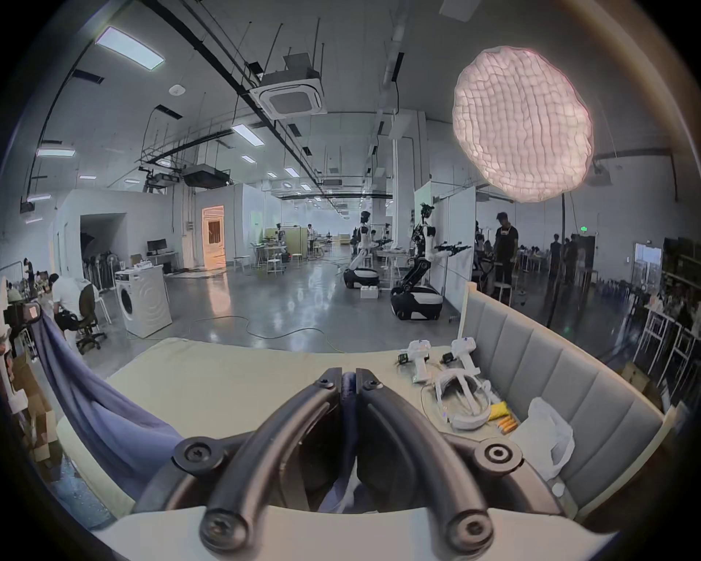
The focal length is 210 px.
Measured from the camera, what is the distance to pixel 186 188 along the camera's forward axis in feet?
18.231

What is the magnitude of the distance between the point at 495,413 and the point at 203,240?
848.9 centimetres

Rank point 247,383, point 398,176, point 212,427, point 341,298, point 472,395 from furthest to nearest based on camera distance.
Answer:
point 398,176 > point 341,298 > point 247,383 > point 472,395 > point 212,427

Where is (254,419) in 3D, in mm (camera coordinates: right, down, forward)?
(-355, 513, 600)

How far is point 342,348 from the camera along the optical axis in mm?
1997

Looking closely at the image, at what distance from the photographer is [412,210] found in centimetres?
568.4

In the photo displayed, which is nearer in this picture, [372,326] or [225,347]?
[225,347]

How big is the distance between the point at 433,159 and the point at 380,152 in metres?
1.909

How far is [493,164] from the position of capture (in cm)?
87.0

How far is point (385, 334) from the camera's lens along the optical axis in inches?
89.67

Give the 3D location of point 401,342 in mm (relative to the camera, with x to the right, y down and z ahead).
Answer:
(538, 655, 2113)

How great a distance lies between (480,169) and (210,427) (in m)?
1.818

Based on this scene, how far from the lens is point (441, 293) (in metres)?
3.497

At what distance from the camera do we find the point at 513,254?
313.4cm

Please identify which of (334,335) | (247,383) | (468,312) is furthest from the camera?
(334,335)

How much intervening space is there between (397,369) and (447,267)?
281.9 cm

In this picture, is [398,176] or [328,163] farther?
[328,163]

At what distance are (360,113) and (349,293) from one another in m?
5.697

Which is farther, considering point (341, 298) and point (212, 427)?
point (341, 298)

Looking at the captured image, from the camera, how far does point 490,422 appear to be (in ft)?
1.768

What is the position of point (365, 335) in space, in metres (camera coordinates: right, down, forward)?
(0.164, 0.615, 2.276)

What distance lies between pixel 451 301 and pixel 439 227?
140.0cm

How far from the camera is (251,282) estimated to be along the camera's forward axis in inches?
188.26
